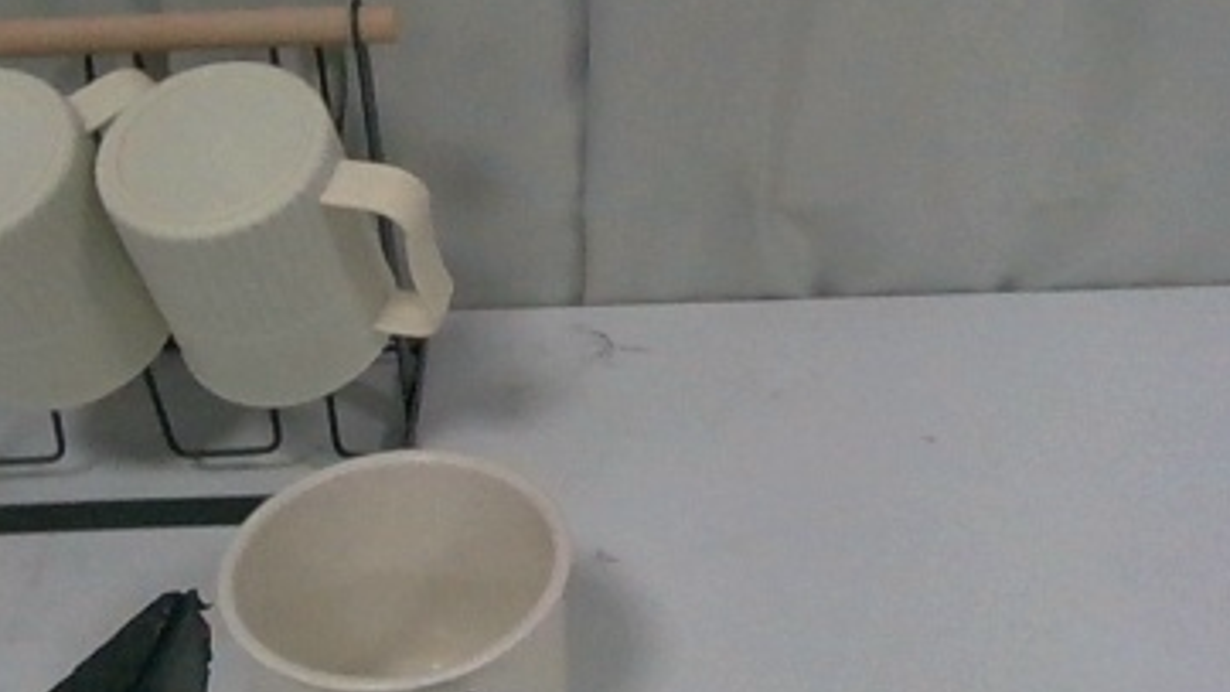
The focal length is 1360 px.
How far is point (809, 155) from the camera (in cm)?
58.0
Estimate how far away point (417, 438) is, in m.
0.546
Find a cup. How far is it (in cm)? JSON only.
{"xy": [393, 594], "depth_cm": 42.4}
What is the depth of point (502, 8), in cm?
53.2
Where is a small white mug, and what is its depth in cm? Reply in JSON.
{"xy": [240, 209], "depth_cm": 40.5}
